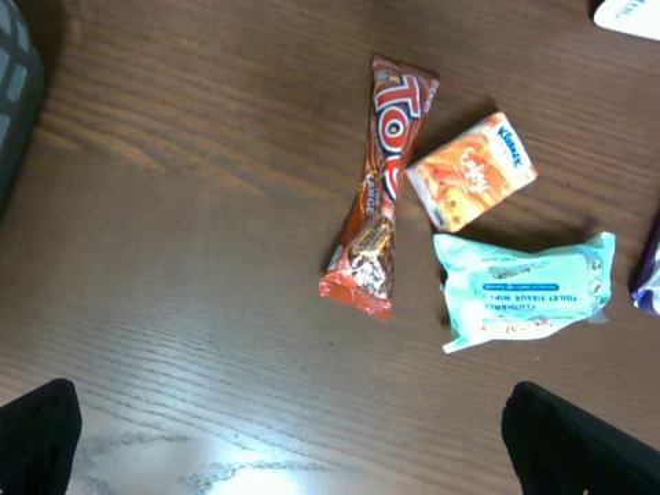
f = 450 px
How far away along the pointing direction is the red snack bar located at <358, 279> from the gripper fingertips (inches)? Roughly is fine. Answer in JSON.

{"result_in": 7}

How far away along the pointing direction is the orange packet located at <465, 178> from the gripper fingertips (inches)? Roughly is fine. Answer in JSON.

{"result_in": 9}

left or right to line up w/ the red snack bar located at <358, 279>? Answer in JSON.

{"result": "right"}

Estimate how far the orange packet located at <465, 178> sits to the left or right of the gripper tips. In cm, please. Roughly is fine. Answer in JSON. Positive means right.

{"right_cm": 12}

